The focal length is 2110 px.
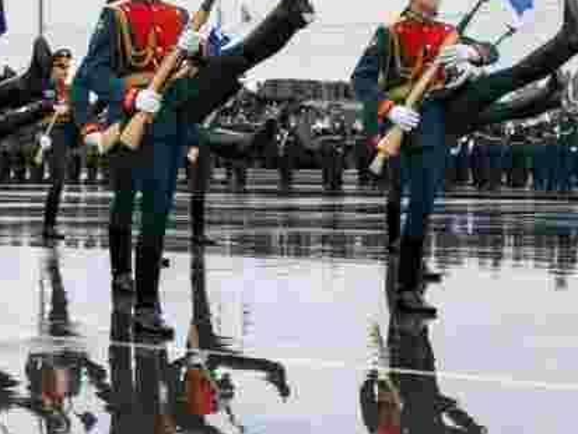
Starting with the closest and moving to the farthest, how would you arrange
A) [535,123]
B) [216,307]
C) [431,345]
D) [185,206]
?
[431,345] → [216,307] → [185,206] → [535,123]

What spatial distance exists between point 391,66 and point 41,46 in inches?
116

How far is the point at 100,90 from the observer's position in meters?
12.0

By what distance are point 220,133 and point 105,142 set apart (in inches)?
220

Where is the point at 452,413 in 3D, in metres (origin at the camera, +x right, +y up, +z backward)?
(0.65, -0.78, -8.42)

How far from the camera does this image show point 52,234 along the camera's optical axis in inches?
863

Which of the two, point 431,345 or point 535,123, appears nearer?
point 431,345

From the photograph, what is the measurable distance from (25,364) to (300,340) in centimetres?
185

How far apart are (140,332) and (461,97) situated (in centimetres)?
326

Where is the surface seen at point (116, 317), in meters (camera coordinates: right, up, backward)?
(-1.03, -0.60, -12.66)

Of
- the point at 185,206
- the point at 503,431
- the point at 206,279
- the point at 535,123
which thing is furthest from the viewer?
the point at 535,123

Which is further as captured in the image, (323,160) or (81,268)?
(323,160)

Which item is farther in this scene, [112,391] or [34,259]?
[34,259]

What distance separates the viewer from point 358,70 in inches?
557

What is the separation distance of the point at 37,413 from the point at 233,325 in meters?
3.97

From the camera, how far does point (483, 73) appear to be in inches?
538

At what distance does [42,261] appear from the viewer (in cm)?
1822

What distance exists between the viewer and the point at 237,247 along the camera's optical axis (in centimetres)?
2072

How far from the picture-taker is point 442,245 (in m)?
21.1

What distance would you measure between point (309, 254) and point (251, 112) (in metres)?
28.3

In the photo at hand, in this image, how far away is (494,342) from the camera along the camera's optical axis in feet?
37.1

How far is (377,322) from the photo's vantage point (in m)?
12.4

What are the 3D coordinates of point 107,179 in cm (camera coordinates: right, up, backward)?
(-498, 102, -5785)
